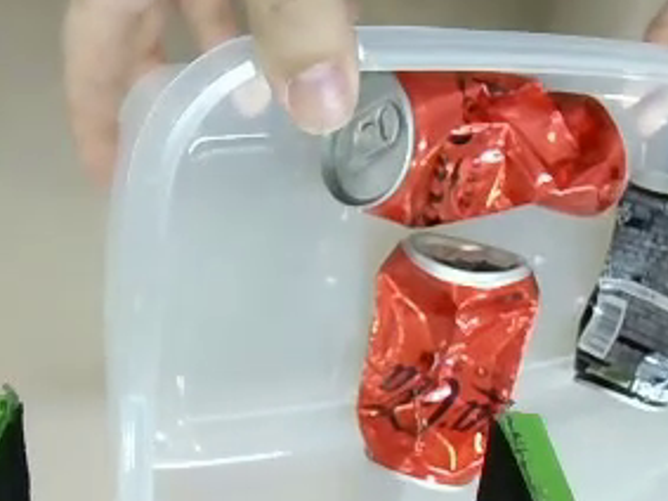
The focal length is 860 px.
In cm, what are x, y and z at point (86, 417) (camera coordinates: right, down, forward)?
(-12.8, 8.9, 43.1)

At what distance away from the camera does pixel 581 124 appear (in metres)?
0.301

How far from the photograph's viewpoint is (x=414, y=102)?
26.3 centimetres

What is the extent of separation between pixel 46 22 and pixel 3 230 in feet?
0.326

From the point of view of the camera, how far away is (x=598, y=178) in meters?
0.305

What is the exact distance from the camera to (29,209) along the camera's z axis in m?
0.382

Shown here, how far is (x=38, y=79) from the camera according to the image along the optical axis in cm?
36.5

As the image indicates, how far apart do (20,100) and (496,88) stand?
215 mm

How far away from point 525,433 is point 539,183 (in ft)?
0.551

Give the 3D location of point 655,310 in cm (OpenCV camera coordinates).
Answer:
(14.5, 2.7, 36.8)

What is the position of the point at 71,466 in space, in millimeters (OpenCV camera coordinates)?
(-139, 118, 437)

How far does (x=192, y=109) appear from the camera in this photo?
203 millimetres

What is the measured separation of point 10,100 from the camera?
1.186ft

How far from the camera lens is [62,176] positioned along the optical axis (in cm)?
38.5

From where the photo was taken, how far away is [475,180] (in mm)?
286
